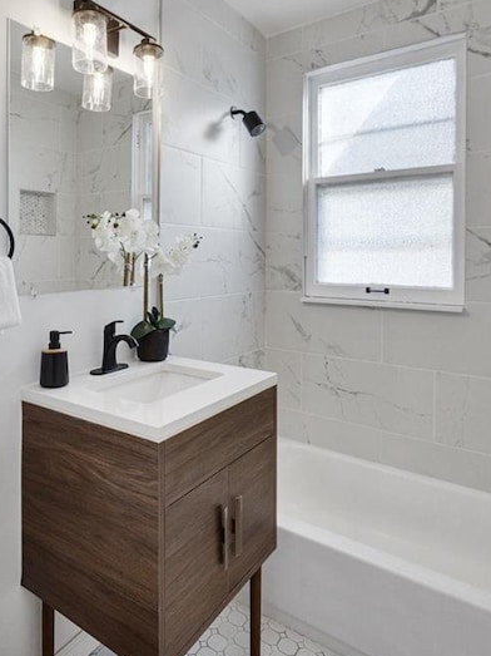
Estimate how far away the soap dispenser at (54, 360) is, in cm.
133.6
